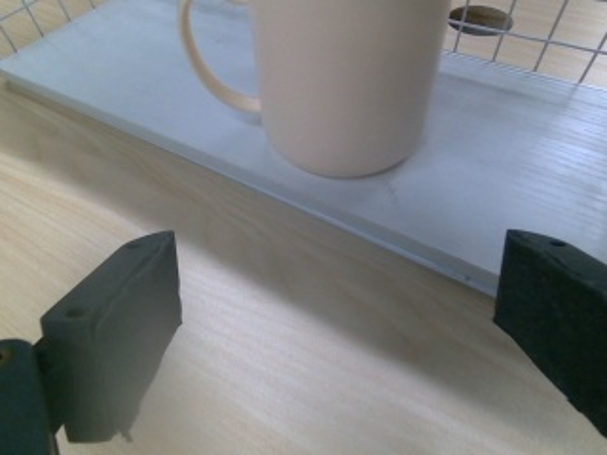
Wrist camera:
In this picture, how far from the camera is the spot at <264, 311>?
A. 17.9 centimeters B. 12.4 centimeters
A.

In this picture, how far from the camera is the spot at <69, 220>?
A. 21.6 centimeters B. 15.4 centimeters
A.

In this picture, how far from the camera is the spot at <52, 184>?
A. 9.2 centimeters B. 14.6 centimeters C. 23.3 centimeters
C.

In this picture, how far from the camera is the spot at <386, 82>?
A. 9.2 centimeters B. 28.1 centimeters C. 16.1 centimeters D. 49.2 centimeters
C.

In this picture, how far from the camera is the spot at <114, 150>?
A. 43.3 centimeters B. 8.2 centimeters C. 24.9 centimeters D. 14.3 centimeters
C.

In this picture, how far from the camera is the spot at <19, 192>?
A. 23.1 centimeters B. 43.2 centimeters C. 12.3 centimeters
A.

